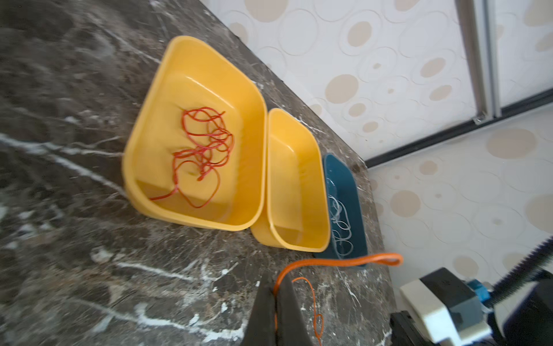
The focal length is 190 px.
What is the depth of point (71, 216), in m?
0.181
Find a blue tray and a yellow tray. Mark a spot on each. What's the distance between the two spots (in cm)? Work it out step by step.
Blue tray: pixel (340, 184), depth ≈ 55.8 cm
Yellow tray: pixel (196, 80), depth ≈ 32.3 cm
Offset in the image plane ≈ 36.6 cm
Depth offset = 55.8 - 32.3 = 23.5 cm
Distance = √(offset in the image plane² + depth offset²) = √(36.6² + 23.5²) = 43.5 cm
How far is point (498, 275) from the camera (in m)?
0.554
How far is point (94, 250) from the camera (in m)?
0.185
